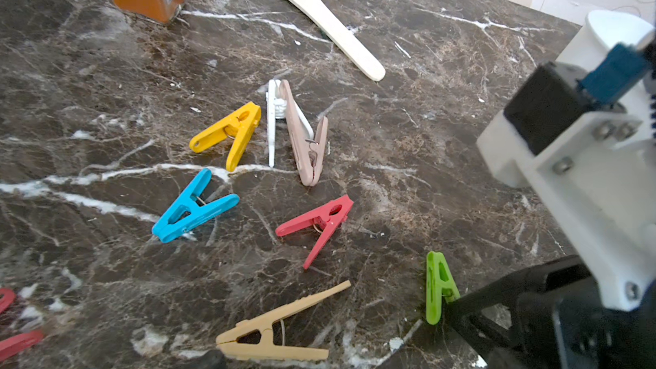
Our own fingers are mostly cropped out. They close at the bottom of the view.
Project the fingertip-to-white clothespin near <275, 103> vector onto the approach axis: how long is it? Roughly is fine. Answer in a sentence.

For the fingertips to be even with the white clothespin near <275, 103>, the arm must advance 16cm.

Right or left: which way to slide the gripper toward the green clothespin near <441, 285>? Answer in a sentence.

With respect to the fingers, the green clothespin near <441, 285> is located on the right.

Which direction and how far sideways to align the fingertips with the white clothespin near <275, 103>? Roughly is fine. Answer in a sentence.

I need to move sideways to line up with the white clothespin near <275, 103>, and the move is 6cm to the left.

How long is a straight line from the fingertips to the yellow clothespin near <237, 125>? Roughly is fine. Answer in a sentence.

The yellow clothespin near <237, 125> sits 17cm from the gripper's fingertips.

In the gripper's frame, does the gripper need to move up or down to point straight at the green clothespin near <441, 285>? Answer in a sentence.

In the end effector's frame, the vertical direction toward the green clothespin near <441, 285> is down.

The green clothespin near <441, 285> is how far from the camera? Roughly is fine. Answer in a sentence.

Along the camera's viewing axis, the green clothespin near <441, 285> is 19cm out.

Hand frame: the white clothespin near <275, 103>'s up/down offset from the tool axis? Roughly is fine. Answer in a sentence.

Relative to where the jaws point in the wrist view, the white clothespin near <275, 103> is 6cm up.

